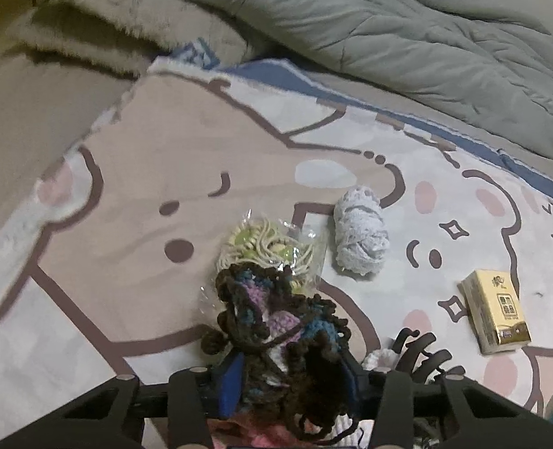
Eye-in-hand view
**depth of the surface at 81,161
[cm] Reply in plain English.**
The surface at 81,161 appears at a camera distance of 29.1 cm.

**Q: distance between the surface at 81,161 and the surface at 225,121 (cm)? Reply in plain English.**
From the surface at 81,161 to the surface at 225,121 it is 17.0 cm.

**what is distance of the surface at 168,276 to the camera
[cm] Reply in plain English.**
Relative to the camera, the surface at 168,276 sits at a depth of 25.4 cm.

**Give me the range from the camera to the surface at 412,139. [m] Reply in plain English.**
The estimated depth of the surface at 412,139 from the camera is 0.403 m.

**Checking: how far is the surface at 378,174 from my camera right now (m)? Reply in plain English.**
The surface at 378,174 is at a depth of 0.363 m.

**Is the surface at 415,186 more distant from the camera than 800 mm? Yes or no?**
no

